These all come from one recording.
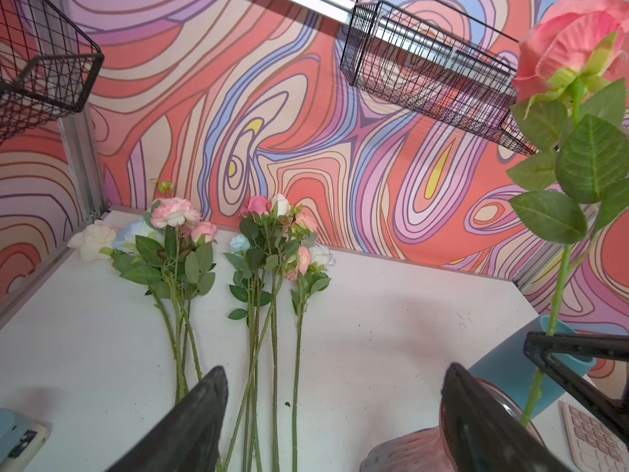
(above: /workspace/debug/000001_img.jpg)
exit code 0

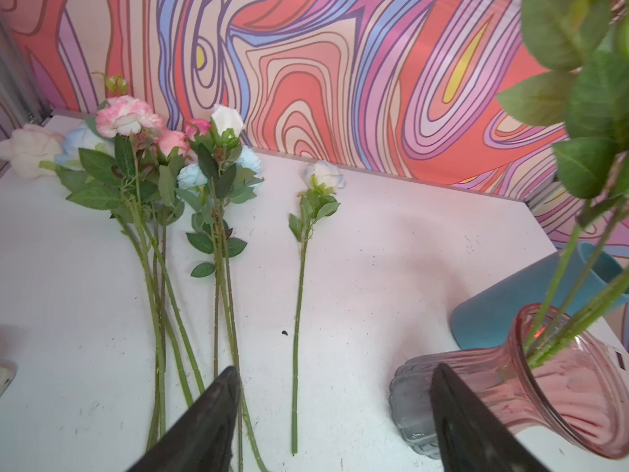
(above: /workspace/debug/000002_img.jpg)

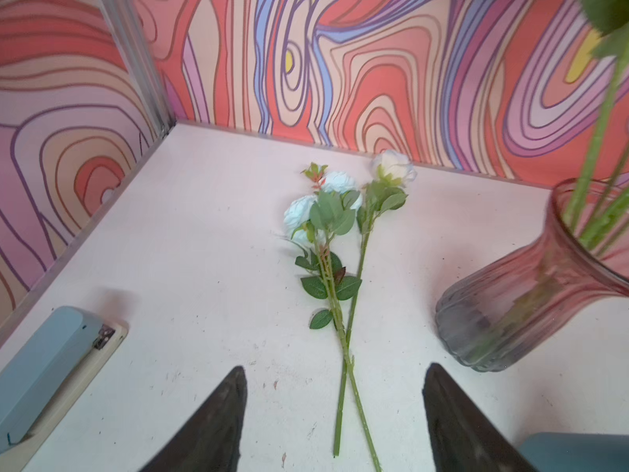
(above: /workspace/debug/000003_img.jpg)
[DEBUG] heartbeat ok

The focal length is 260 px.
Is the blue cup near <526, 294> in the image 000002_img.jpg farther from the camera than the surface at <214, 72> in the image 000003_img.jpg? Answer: no
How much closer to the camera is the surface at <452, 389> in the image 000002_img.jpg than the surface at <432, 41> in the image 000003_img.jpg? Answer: 335 mm
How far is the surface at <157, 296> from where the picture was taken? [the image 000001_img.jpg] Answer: 458 mm
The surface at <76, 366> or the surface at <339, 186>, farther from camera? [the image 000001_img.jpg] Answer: the surface at <339, 186>
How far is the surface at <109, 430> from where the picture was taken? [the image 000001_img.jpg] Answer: 327 mm
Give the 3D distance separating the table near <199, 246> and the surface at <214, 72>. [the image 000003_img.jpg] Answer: 319 mm
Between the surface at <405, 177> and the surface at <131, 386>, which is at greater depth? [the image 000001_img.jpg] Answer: the surface at <405, 177>
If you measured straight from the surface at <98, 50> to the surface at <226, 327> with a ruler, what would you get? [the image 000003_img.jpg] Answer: 440 mm
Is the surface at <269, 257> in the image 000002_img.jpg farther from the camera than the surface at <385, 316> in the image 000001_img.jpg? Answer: no
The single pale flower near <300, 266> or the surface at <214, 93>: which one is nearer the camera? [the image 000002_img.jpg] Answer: the single pale flower near <300, 266>
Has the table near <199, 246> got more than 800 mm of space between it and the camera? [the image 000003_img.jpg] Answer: no
